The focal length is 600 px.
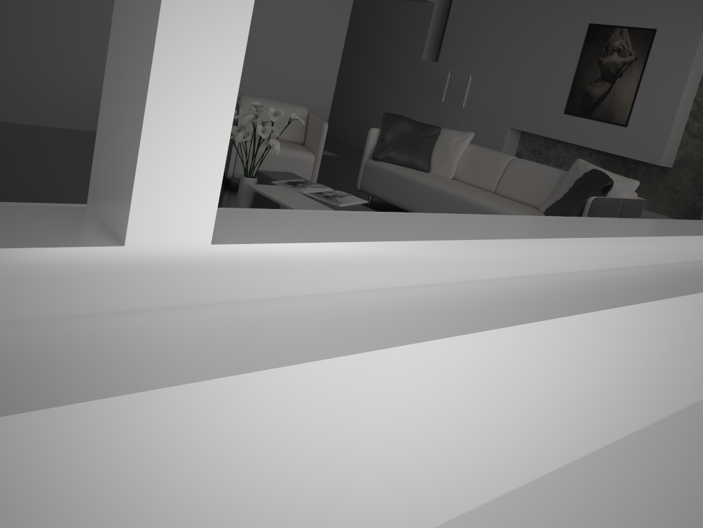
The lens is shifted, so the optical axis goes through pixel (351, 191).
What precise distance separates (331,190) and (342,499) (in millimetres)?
2778

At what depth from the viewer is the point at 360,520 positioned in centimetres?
139

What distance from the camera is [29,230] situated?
497 mm

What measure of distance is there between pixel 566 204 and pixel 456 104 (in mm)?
3840

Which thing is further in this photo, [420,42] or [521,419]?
[420,42]

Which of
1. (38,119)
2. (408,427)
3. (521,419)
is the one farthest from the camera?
(38,119)

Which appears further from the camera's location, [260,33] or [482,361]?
[260,33]

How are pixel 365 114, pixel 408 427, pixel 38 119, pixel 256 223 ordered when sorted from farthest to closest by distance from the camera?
pixel 365 114
pixel 38 119
pixel 408 427
pixel 256 223

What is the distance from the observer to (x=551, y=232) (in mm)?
985

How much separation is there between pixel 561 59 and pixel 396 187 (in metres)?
2.91

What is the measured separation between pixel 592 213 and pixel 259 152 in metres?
2.57

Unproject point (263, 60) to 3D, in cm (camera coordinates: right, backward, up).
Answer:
(-101, -695, 150)

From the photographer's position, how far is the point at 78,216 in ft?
1.83

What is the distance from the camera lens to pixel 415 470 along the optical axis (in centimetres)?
147

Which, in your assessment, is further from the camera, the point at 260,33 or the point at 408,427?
the point at 260,33

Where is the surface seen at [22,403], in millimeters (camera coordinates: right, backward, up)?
(-204, -376, -132)

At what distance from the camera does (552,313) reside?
2.53ft

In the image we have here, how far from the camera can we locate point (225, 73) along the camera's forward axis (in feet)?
1.71

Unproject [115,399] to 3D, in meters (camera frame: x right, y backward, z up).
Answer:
(-0.35, -0.91, -0.31)

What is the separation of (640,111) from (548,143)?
4.13ft

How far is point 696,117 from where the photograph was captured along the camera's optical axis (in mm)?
5995

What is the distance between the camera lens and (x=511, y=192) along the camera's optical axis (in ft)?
16.7

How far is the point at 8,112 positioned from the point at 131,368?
5.91 meters
